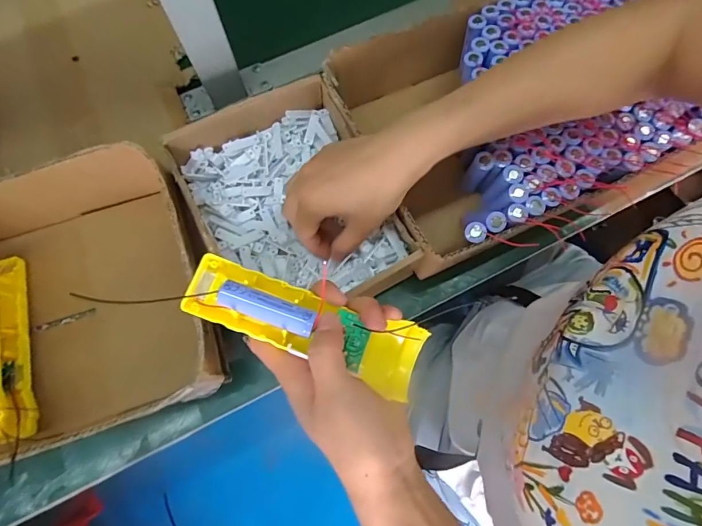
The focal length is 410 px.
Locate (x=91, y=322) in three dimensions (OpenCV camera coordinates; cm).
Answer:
(-25.0, 5.8, 39.3)

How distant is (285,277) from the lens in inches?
15.60

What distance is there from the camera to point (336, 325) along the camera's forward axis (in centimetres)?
25.7

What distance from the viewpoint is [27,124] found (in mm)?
447

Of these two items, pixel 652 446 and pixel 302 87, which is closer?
pixel 652 446

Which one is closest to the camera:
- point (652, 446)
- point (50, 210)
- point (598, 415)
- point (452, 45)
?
point (652, 446)

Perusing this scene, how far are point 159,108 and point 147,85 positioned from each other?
0.121 ft

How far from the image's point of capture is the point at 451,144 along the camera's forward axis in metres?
0.308

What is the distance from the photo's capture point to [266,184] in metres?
0.417

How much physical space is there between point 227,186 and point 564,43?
0.310 m

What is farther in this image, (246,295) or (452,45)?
(452,45)

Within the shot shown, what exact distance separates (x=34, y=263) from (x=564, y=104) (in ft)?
1.606

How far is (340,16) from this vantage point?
0.758 meters

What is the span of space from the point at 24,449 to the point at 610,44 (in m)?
0.525

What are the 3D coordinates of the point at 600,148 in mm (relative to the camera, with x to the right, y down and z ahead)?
(227, -105, 372)

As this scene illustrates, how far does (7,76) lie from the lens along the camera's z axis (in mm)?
457

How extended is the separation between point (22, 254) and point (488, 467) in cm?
48.1

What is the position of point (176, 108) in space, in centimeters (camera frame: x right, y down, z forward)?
(-19.5, -17.4, 45.6)

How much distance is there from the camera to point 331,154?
0.331 meters

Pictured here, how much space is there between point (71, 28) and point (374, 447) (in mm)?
571

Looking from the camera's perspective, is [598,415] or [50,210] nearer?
[598,415]

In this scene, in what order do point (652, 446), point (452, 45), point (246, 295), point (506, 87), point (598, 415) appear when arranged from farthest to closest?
point (452, 45), point (506, 87), point (246, 295), point (598, 415), point (652, 446)

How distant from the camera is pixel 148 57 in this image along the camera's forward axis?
0.475m
